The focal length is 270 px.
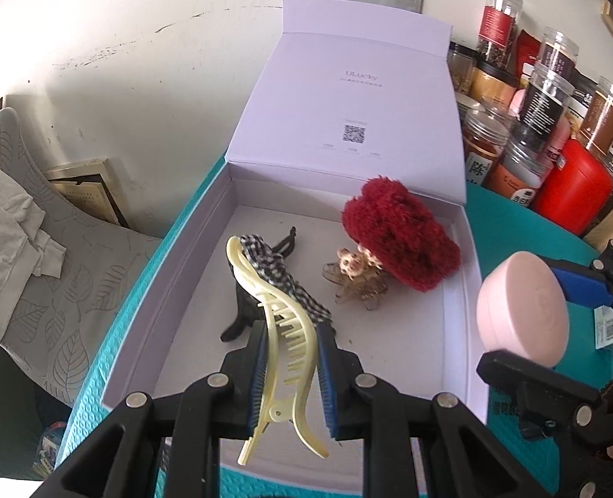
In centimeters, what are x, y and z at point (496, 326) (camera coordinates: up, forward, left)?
(-2.7, 7.6, -6.8)

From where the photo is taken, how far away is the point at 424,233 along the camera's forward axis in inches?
6.61

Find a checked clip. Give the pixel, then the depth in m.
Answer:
[278,275], 0.182 m

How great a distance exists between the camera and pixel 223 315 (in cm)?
20.7

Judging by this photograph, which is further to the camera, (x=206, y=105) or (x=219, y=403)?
(x=206, y=105)

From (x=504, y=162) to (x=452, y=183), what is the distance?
133 mm

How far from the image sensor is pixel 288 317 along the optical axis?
12.0 centimetres

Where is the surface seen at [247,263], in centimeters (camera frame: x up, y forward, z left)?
(-0.7, 12.9, 2.8)

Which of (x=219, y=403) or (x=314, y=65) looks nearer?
(x=219, y=403)

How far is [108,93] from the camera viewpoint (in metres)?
0.387

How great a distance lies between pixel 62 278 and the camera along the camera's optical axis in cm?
46.2

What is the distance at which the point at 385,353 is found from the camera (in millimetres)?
195

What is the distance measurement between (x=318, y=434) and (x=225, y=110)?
0.506m

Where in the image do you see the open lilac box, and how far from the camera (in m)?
[137,333], 0.146 m

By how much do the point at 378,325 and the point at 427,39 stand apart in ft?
1.181

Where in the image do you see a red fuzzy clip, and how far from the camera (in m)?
[401, 245], 0.172 m

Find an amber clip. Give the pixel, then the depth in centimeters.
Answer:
[355,282], 20.1 centimeters

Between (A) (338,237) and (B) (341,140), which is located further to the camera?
(A) (338,237)

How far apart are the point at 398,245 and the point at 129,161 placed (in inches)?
25.37

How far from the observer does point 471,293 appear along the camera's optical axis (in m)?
0.181

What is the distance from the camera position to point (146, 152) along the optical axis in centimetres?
51.8
